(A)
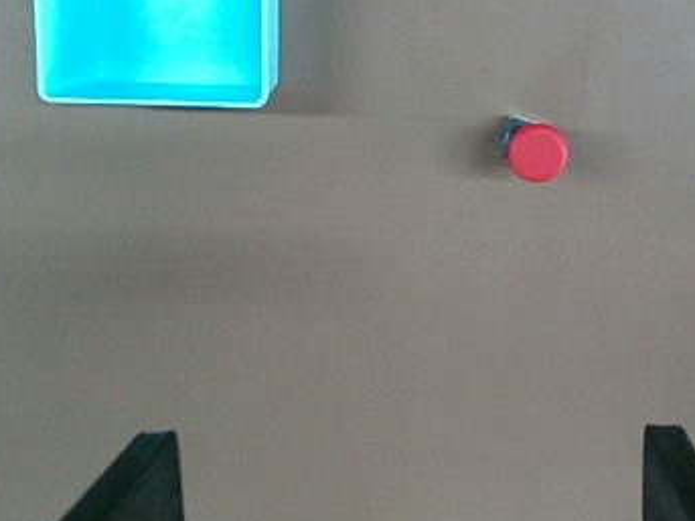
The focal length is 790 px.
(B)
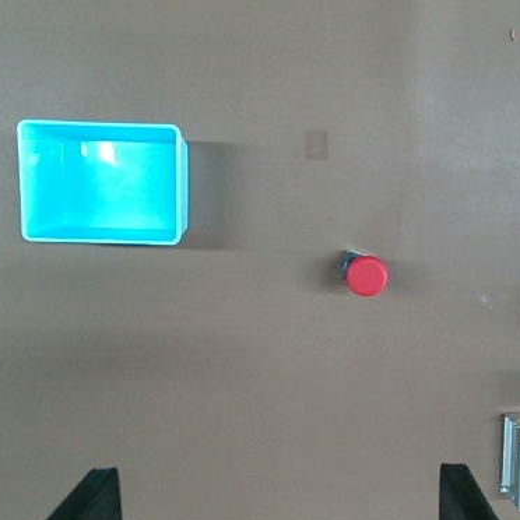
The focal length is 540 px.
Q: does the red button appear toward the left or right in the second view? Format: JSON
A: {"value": "right"}
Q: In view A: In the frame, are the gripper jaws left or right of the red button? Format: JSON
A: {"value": "left"}
